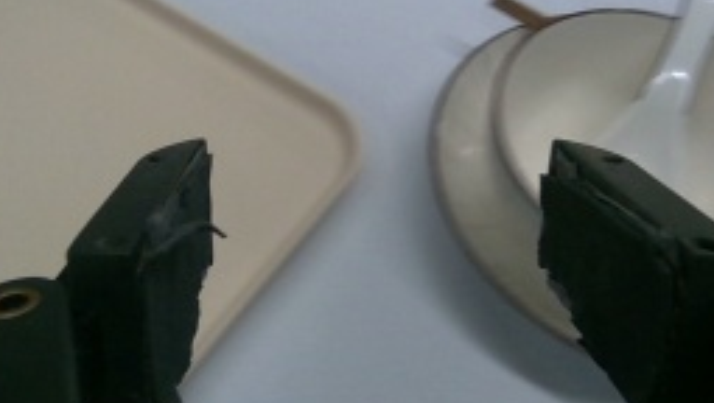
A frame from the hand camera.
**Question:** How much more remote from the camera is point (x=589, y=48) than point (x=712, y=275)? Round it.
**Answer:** Roughly 18 cm farther from the camera.

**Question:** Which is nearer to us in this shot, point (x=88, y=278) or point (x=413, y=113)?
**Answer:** Point (x=88, y=278), I think.

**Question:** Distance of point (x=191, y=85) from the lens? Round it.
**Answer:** I'd estimate 31 cm.

